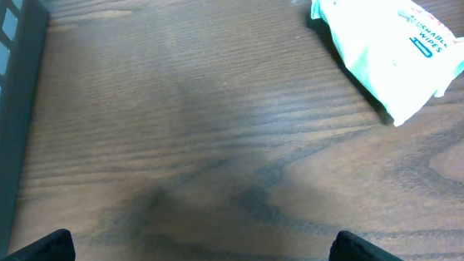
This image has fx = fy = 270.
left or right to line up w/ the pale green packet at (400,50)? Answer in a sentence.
In this image, the pale green packet at (400,50) sits on the gripper's right.
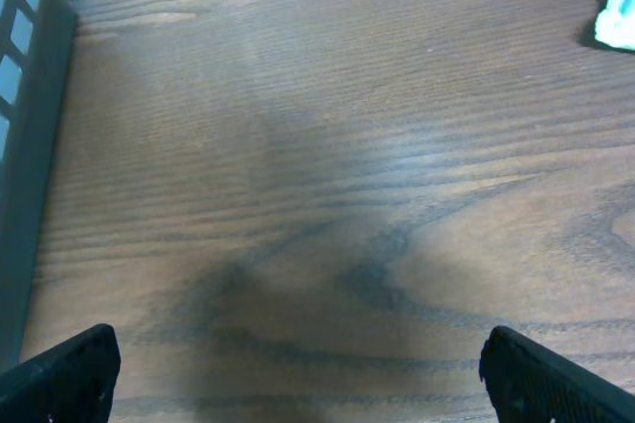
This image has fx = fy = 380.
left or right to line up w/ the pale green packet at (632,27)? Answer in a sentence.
In this image, the pale green packet at (632,27) sits on the gripper's right.
